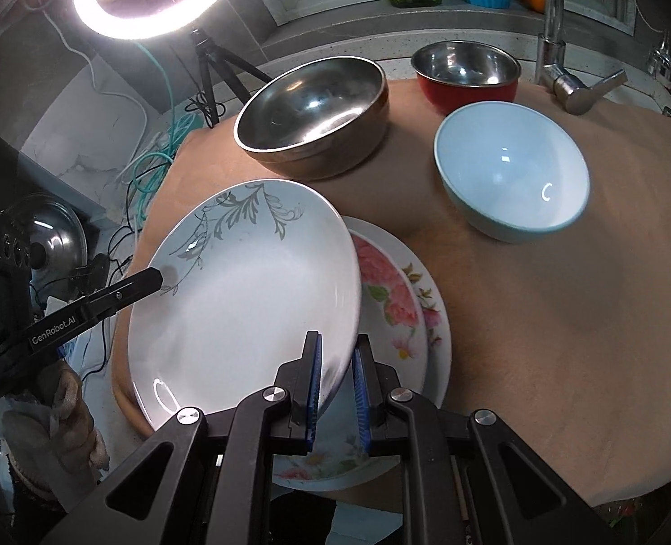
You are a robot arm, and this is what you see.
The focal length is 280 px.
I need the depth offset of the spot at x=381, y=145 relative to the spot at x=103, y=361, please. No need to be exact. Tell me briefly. Around -10 centimeters, I think.
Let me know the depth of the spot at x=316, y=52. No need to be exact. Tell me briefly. Depth: 36 centimeters.
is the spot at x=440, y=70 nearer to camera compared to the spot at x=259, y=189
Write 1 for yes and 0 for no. 0
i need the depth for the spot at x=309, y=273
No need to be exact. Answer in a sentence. I'd estimate 17 centimeters.
